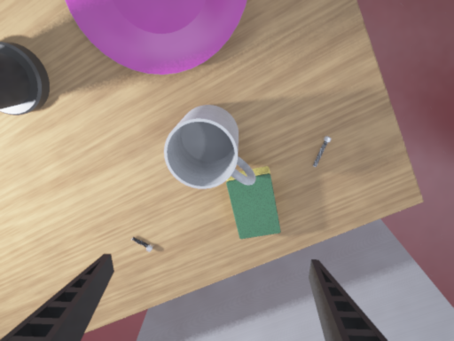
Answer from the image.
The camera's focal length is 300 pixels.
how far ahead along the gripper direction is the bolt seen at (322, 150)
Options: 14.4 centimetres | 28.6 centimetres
28.6 centimetres
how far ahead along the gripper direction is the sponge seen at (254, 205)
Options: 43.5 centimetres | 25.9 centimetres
25.9 centimetres
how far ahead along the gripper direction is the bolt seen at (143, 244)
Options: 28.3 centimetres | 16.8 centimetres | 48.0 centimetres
28.3 centimetres
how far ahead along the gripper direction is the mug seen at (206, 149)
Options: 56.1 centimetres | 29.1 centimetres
29.1 centimetres
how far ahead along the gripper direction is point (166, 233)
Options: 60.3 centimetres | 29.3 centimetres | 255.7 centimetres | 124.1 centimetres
29.3 centimetres
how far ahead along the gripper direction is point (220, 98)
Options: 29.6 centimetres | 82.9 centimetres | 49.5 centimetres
29.6 centimetres
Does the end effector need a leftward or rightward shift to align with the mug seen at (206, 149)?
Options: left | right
left
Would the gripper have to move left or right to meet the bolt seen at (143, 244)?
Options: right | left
left
